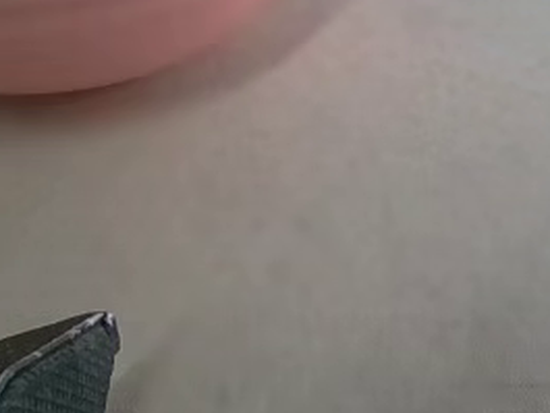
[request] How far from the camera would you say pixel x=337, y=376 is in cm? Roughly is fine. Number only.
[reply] 12
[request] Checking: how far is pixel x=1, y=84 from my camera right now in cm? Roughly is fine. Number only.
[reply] 15
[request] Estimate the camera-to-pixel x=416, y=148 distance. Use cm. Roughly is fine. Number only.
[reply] 16
